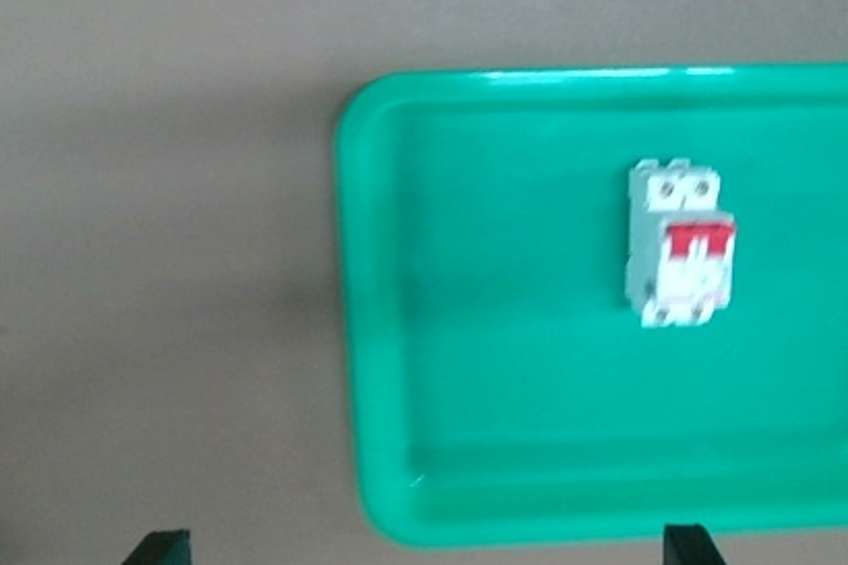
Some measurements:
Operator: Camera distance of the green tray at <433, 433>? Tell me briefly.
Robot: Roughly 469 mm from the viewpoint.
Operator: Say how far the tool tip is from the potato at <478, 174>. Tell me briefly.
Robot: I don't see any potato in this image.
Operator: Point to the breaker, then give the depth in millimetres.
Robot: <677, 243>, 375 mm
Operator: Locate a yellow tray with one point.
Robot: I can't answer that: there isn't a yellow tray in the photo.
